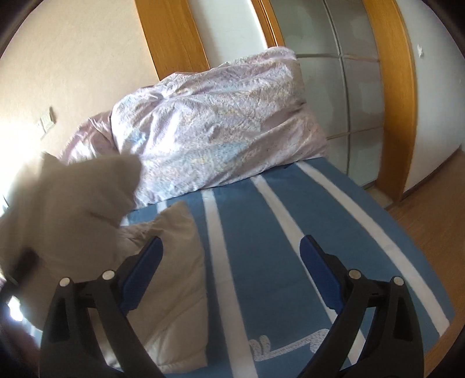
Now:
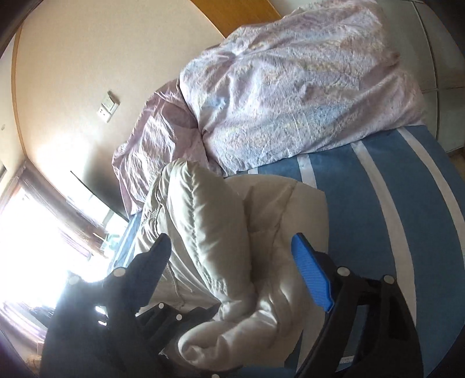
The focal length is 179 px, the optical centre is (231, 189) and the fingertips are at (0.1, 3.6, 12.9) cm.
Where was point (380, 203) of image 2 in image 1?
[278, 221]
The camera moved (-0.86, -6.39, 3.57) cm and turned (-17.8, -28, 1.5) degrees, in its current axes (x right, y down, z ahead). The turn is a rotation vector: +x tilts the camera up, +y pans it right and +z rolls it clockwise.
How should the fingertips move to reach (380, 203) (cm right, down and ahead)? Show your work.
In image 1: (278, 221)
Lens distortion: too large to triangulate
Depth ≈ 20.7 cm
Right of the camera ≈ 23.3 cm
Down from the camera ≈ 2.3 cm
From the fingertips = (right, down, depth) - fingertips = (23.3, 2.3, 20.7) - (0.1, 3.6, 12.9) = (23.2, -1.3, 7.8) cm
Between the fingers? no
